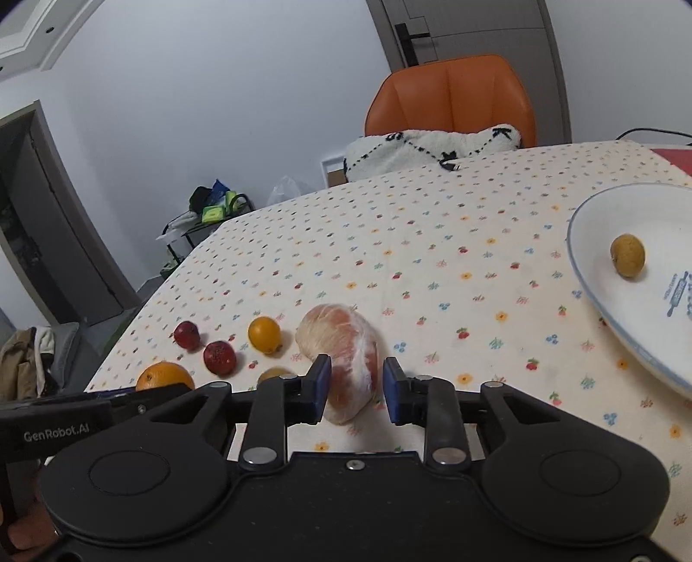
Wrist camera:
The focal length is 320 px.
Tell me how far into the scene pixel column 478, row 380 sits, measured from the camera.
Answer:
154 mm
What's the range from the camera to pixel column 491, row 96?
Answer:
672 mm
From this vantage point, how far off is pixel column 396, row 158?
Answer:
762 mm
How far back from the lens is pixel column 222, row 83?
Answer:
1437 mm
